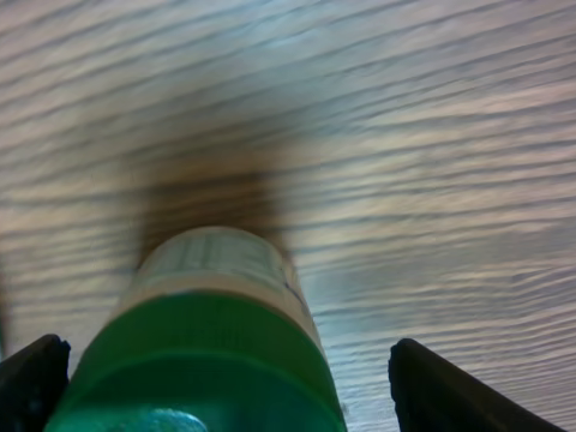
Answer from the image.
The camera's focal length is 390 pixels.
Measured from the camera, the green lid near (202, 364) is 7 cm away.
